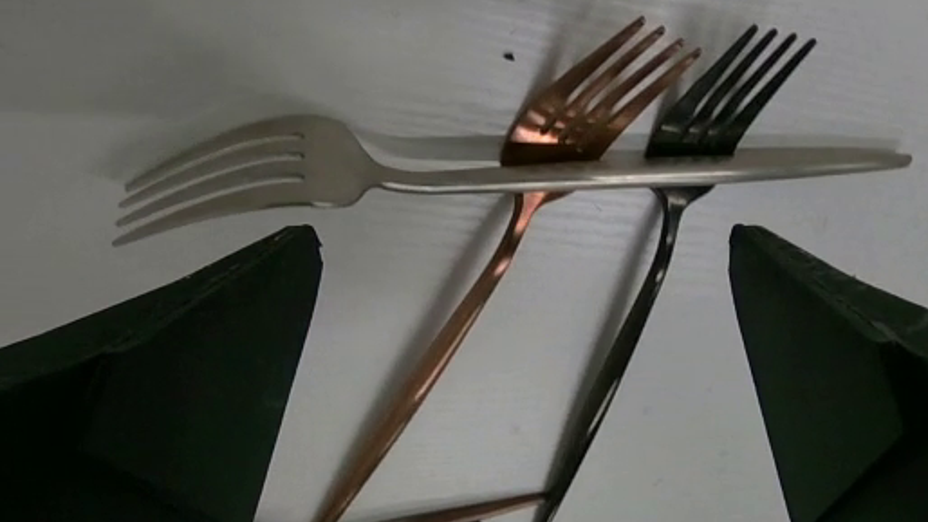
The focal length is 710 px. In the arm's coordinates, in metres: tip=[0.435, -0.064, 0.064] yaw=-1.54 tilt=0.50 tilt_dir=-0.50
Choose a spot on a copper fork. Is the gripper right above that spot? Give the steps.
Copper fork: at (575, 118)
Where the gripper would land: (480, 155)
Offset right in the image: about 0.025 m
Offset up in the image: about 0.008 m
Image right, in the arm's axes = (cos(yaw), sin(yaw)) = (cos(-1.54), sin(-1.54)) = (0.031, -1.000)
Image up, in the arm's axes = (-sin(yaw), cos(yaw)) = (1.000, 0.031)
Move = offset right * image right + offset up * image up = 0.025 * (0.031, -1.000) + 0.008 * (1.000, 0.031) = (0.009, -0.025) m
Target = tip + move = (0.435, -0.064) + (0.009, -0.025) = (0.444, -0.089) m
Distance to move = sqrt(0.009^2 + (-0.025)^2) = 0.027 m
Lined up (within 0.02 m)? 0.027 >= 0.02, so no
